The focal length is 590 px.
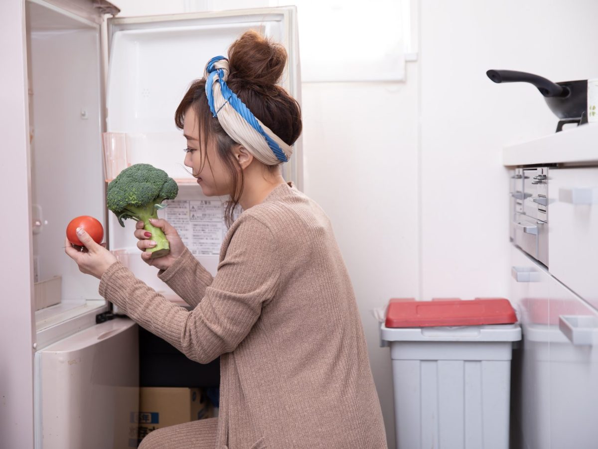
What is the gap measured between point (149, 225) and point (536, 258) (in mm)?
906

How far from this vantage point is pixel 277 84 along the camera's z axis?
4.06 feet

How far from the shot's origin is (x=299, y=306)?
1054 mm

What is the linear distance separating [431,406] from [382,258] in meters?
0.52

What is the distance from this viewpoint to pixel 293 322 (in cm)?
106

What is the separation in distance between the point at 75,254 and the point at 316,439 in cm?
59

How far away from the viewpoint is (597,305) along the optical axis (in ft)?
2.98

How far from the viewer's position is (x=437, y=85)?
1.84m

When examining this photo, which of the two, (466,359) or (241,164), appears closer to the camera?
(241,164)

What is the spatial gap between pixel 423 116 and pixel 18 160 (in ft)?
3.84

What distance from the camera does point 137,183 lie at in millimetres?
1246

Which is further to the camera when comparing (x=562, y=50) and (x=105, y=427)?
(x=562, y=50)

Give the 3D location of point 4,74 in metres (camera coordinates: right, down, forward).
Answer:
(-0.63, -0.32, 1.26)

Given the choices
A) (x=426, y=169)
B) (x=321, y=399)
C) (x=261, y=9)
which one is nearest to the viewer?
(x=321, y=399)

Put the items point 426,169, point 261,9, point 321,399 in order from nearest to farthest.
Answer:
1. point 321,399
2. point 261,9
3. point 426,169

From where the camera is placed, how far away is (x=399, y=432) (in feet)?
5.18

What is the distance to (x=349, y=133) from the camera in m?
1.90

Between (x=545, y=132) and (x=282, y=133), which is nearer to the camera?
(x=282, y=133)

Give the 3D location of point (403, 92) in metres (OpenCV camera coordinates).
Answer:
(0.33, -0.42, 1.87)

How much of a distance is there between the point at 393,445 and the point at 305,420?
3.36ft

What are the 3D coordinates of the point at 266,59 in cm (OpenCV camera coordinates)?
(-6, -32, 115)

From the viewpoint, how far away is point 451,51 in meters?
1.83

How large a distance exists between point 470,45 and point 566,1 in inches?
12.0
